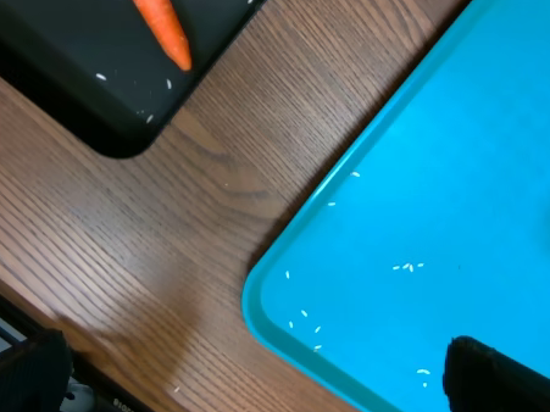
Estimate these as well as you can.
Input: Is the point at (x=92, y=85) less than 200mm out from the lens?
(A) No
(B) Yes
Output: (A) No
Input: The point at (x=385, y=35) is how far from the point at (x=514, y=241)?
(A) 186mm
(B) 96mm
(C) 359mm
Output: (A) 186mm
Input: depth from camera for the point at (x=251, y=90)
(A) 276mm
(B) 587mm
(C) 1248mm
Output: (A) 276mm
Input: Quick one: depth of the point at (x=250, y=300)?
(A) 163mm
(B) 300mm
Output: (B) 300mm
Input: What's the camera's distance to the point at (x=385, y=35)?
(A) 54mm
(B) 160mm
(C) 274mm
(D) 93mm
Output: (C) 274mm
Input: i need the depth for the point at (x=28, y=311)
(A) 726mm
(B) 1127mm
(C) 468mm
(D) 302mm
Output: (D) 302mm
